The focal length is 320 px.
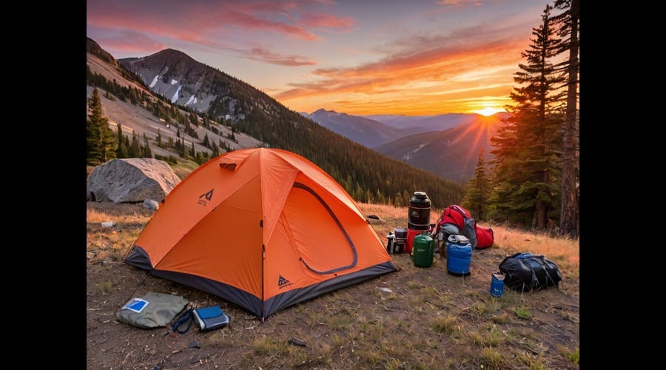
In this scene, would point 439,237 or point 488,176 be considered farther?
point 488,176

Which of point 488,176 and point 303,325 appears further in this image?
point 488,176

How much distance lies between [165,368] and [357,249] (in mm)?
4008

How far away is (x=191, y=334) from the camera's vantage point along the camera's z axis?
494 cm

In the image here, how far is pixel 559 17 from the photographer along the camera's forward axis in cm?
1384

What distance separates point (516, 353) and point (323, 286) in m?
3.26

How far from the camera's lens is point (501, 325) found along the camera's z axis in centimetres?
529

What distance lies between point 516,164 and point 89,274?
25.0 metres

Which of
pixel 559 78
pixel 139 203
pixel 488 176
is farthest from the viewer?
pixel 488 176

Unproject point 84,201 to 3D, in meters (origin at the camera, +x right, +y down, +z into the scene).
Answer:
(-1.58, 0.11, 2.02)

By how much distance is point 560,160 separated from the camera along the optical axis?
20719 millimetres

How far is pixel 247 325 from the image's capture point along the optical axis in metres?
5.14

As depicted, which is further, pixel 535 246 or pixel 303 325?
pixel 535 246

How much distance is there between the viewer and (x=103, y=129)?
27.5m

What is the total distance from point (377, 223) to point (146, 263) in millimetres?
7958

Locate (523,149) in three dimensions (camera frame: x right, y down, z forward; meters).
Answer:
(13.79, -2.54, 22.98)

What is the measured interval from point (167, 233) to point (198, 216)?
87 cm

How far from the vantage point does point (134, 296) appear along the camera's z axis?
6.02 metres

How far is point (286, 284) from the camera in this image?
5734 millimetres

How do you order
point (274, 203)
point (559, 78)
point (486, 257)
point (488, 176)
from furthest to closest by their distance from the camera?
point (488, 176) > point (559, 78) > point (486, 257) > point (274, 203)

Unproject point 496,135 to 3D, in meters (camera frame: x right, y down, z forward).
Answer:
(14.10, -4.32, 27.44)

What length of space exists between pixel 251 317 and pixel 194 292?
1560mm

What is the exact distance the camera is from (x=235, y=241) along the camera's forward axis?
5.85 metres
